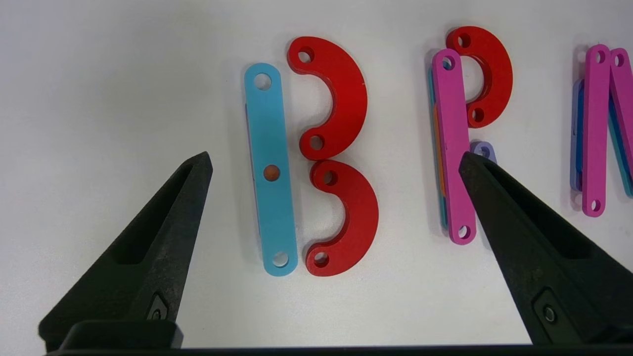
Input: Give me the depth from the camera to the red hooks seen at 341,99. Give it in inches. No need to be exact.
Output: about 8 in
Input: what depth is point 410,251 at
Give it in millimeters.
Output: about 219 mm
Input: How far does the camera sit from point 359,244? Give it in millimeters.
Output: about 201 mm
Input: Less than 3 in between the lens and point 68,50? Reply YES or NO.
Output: NO
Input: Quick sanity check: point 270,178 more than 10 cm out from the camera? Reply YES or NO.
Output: YES
